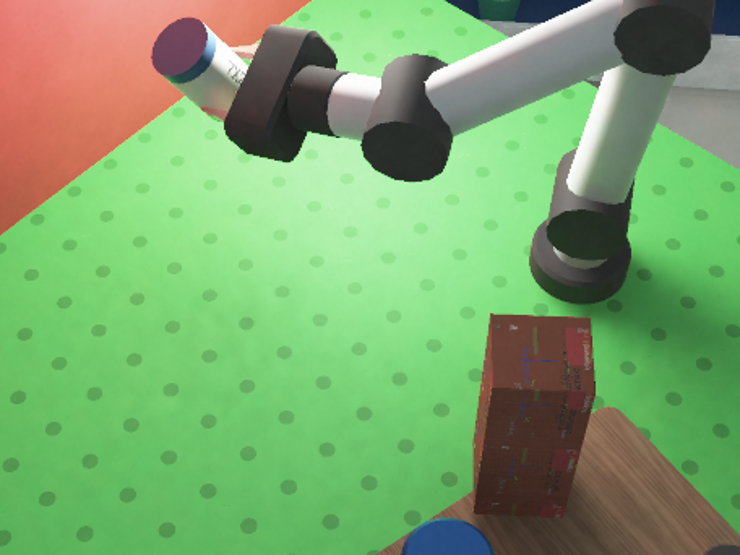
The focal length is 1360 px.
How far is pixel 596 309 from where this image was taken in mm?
1337

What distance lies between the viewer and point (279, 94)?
1.19 meters

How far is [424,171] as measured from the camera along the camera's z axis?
44.81 inches

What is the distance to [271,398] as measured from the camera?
1272 millimetres

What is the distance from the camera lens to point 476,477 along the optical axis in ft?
3.85

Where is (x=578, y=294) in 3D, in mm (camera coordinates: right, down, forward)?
(202, 16, 1323)

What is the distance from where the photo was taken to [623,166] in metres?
1.20

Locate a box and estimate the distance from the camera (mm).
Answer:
[531, 414], 1063 mm

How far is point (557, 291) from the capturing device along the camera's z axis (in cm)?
133.0

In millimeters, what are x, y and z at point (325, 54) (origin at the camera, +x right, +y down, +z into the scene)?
(-40, -202, 1220)

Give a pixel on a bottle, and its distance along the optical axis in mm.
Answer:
(198,64), 1196 mm

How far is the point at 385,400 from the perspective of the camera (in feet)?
4.17
